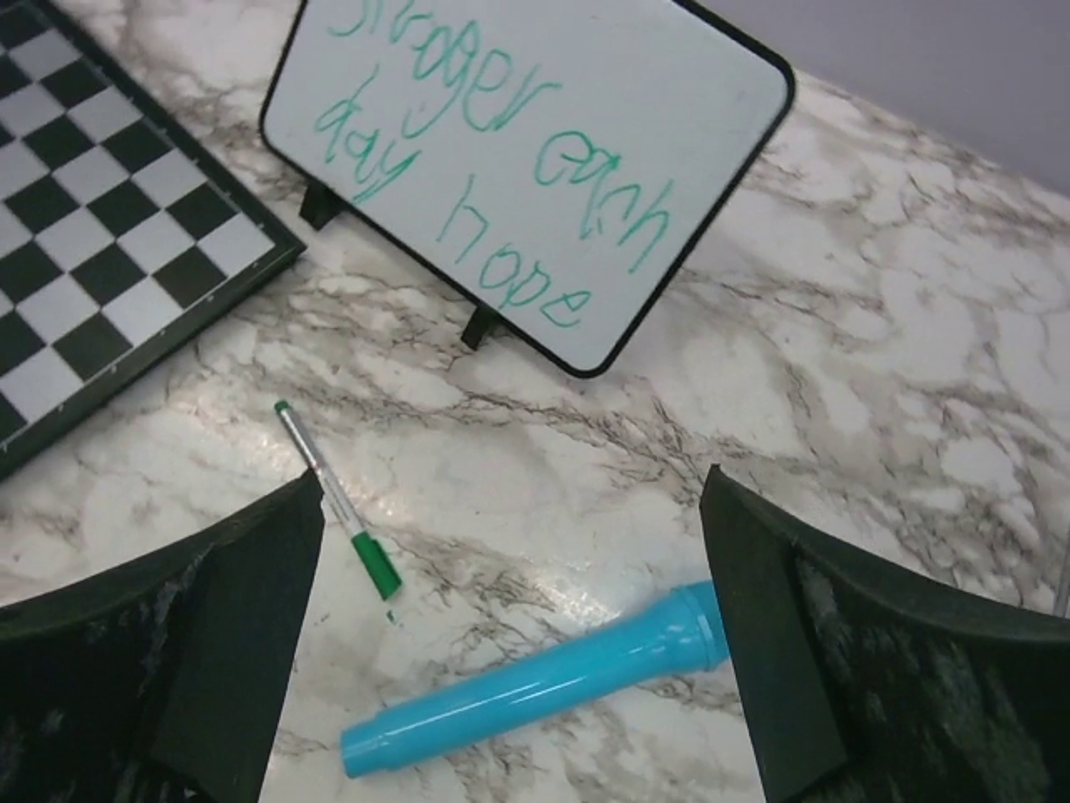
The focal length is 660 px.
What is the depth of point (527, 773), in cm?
36.5
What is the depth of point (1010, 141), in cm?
53.8
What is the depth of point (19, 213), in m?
0.422
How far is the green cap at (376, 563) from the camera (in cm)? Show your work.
True size ≈ 4.1 cm
Endpoints: (358, 533), (394, 592)
Apparent size = √((394 - 358)² + (592 - 533)²) = 69 px
Depth = focal length · true size / apparent size = 660 · 4.1 / 69 = 39.2 cm
